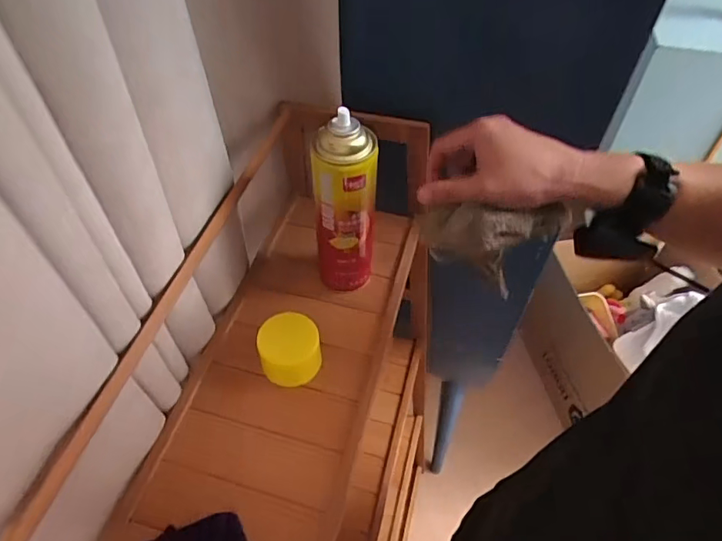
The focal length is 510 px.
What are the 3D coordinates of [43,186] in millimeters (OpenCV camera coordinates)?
(-173, -46, 270)

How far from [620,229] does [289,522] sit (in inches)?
16.38

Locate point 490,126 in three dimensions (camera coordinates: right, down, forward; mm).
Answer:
(119, -132, 467)

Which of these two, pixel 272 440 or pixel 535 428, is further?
pixel 535 428

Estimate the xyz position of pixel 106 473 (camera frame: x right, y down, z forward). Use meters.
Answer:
(-0.267, 0.213, 0.523)

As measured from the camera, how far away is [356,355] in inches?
23.64

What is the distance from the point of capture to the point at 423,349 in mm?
1015

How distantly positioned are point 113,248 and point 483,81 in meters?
0.337

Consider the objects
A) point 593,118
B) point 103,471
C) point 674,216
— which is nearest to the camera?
point 674,216

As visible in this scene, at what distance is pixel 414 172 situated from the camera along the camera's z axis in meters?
0.702

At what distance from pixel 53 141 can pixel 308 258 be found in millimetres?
438

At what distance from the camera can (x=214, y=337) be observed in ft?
2.015

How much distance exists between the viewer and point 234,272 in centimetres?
62.8

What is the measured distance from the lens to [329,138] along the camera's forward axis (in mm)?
496

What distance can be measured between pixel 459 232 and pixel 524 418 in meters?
1.226

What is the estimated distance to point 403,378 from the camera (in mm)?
941

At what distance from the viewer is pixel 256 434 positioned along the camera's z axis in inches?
21.29

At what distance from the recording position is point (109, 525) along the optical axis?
0.477m

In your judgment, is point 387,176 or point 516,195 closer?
point 516,195

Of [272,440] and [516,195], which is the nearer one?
[516,195]

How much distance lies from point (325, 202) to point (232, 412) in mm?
253

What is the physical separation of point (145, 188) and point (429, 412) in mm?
1235

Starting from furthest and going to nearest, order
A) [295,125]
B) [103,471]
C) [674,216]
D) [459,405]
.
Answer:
[459,405] → [295,125] → [103,471] → [674,216]
